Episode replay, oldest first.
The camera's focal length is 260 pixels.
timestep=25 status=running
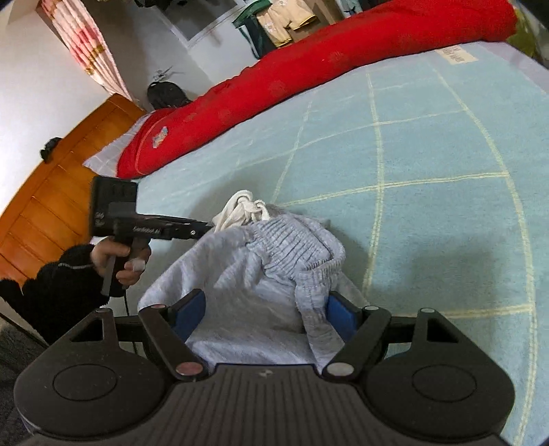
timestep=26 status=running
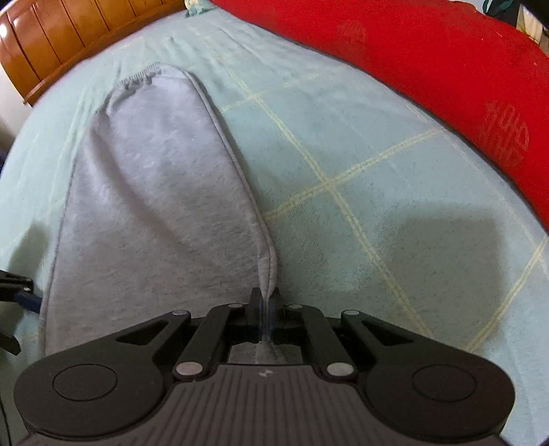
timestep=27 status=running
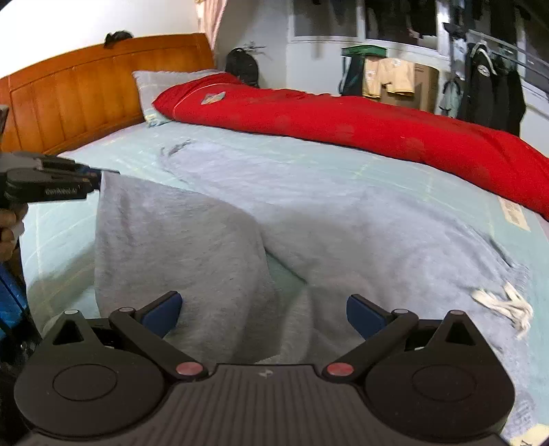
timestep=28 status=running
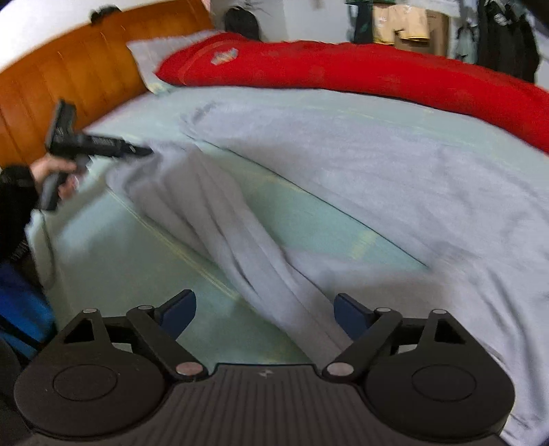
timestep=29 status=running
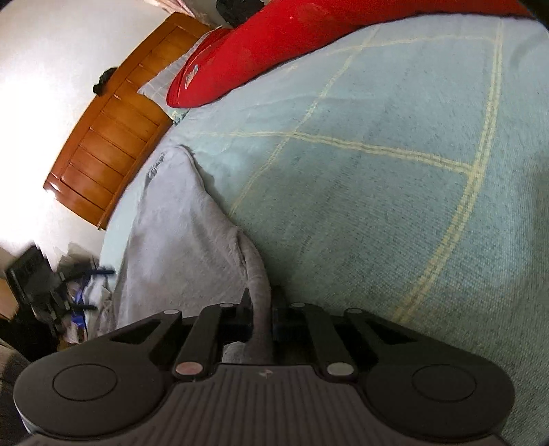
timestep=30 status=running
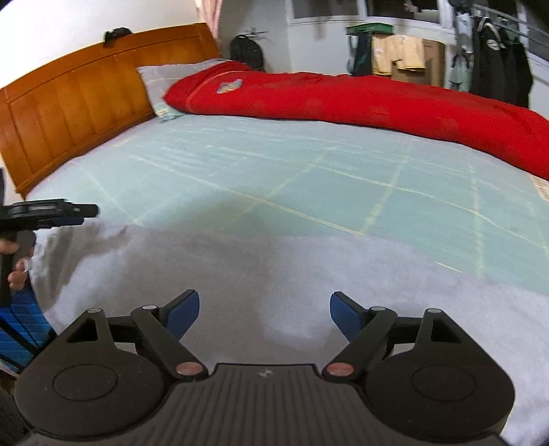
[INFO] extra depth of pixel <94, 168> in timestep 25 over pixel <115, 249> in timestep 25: 898 millimeters
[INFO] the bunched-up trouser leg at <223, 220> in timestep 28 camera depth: 276 millimeters
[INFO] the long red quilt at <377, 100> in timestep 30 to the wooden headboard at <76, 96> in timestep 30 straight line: 1299 millimeters
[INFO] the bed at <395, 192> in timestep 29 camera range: 107 millimeters
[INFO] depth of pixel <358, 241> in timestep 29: 113 millimeters
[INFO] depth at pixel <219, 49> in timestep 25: 2091 millimeters
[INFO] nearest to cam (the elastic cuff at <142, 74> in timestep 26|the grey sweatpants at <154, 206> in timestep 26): The grey sweatpants
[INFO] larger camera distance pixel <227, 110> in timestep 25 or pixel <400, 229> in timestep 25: Pixel <227, 110> in timestep 25
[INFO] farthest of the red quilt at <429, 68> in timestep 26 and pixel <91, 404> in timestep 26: The red quilt at <429, 68> in timestep 26
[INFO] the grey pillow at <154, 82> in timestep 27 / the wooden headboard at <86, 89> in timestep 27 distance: 413 millimeters
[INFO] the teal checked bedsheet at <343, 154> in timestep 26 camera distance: 193 millimeters
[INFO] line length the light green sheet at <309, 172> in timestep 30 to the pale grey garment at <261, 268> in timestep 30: 243 millimeters
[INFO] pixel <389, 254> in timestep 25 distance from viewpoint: 219 millimeters
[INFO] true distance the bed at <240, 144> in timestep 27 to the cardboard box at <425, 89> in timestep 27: 1497 millimeters
